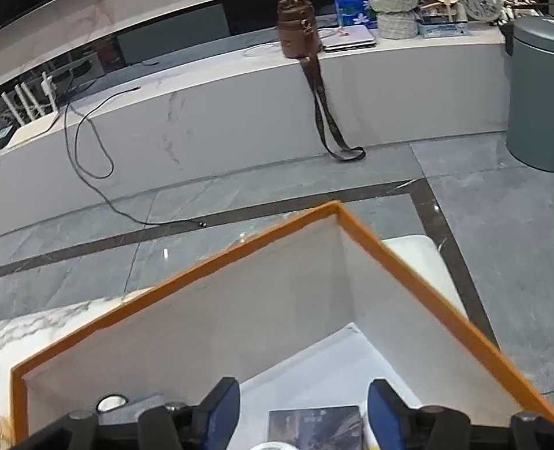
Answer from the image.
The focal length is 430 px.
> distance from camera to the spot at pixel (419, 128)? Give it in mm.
1199 mm.
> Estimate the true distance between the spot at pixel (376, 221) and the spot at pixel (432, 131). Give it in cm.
40.3 cm.
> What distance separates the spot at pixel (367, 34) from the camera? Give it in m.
1.149 m.
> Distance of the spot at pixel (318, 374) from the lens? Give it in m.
0.285 m.
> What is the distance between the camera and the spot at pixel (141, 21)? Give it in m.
1.234 m.
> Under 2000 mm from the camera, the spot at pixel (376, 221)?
Yes.
